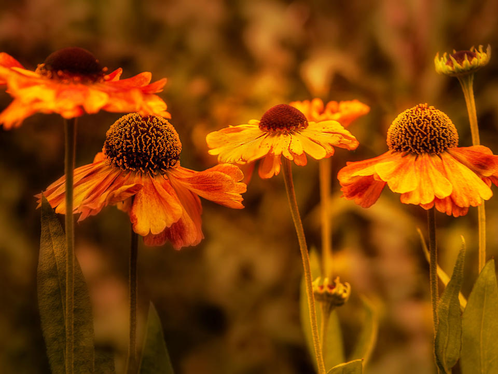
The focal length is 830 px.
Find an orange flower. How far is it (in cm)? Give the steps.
Pixel: (149, 183)
Opposite edges: (52, 183), (242, 199)
Size in pixels = sqrt((242 - 52)^2 + (199 - 183)^2) = 191 px
True size ≈ 4.8 cm
Depth = focal length * true size / size in pixels = 830 * 4.8 / 191 = 20.9 cm
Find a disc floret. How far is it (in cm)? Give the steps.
Pixel: (142, 144)
Opposite edges: (105, 140), (181, 148)
Size in pixels = sqrt((181 - 105)^2 + (148 - 140)^2) = 76 px
True size ≈ 2.0 cm
Depth = focal length * true size / size in pixels = 830 * 2.0 / 76 = 21.8 cm
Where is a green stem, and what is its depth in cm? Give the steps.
Pixel: (475, 141)
Opposite edges: (467, 75), (480, 271)
Size in pixels = sqrt((480 - 467)^2 + (271 - 75)^2) = 196 px
True size ≈ 5.1 cm
Depth = focal length * true size / size in pixels = 830 * 5.1 / 196 = 21.6 cm
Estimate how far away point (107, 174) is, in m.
0.213
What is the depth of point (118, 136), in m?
0.213
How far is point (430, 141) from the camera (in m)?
0.213
